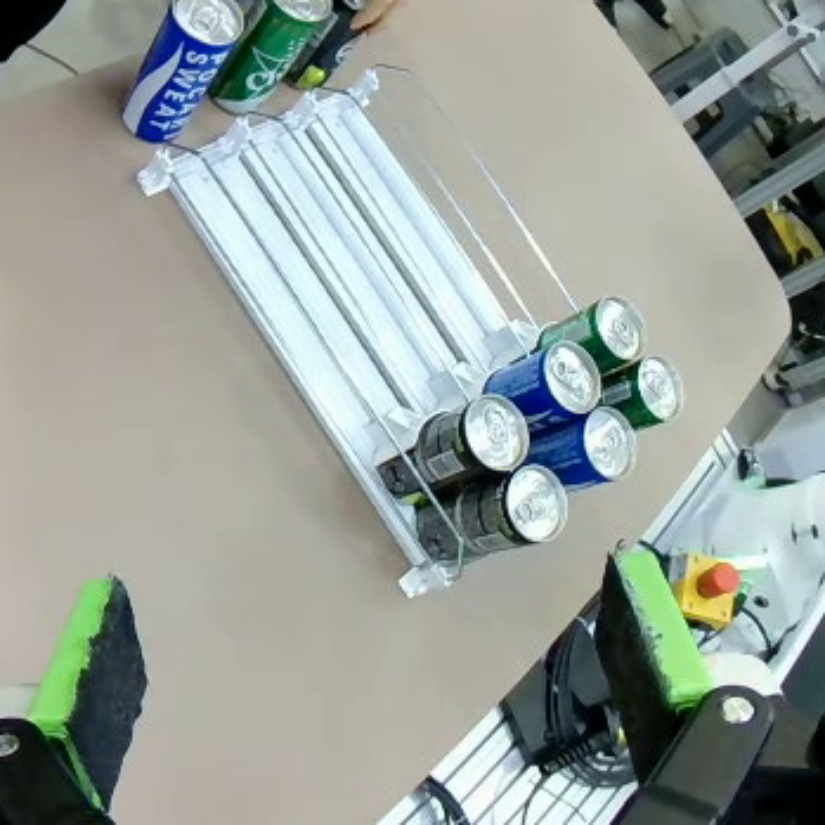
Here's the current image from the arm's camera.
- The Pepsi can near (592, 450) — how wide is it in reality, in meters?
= 0.044
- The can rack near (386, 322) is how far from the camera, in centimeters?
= 68.1
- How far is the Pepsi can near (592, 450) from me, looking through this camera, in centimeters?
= 55.6
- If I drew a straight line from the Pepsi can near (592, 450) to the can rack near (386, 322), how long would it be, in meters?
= 0.201
